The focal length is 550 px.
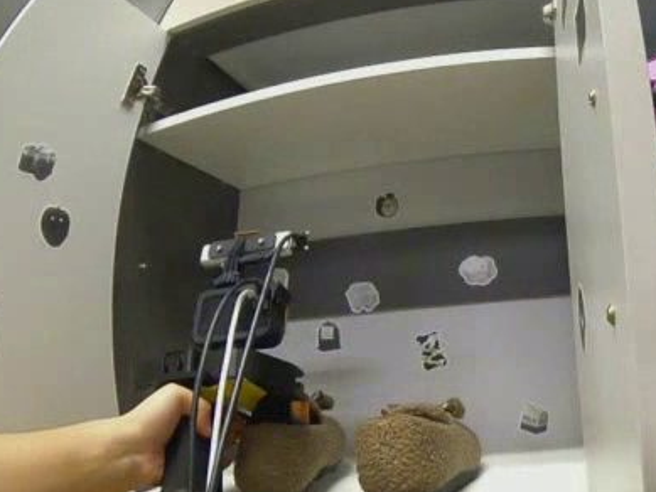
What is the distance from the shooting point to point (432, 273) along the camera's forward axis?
0.723m

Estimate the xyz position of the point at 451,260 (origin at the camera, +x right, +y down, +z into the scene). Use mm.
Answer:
(167, 23, 717)

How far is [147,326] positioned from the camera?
24.30 inches

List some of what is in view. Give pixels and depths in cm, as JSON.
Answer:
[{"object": "shelf", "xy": [515, 487], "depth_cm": 42.0}]

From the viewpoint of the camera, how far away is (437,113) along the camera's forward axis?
620mm

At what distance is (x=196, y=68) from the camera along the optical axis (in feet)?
2.324

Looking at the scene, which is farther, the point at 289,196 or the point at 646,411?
the point at 289,196

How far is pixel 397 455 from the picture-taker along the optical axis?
15.66 inches

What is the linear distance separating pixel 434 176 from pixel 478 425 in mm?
396

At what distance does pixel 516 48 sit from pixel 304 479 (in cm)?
65.7

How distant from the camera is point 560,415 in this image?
1.974 feet

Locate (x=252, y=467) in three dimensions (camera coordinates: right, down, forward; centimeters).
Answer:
(-8.3, 20.9, 44.8)

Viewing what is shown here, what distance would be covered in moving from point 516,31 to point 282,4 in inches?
12.17

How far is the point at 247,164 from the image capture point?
0.758 m

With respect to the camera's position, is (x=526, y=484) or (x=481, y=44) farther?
(x=481, y=44)

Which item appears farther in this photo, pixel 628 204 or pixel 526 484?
pixel 526 484

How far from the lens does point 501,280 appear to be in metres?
0.680

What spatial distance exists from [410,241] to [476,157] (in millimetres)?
163
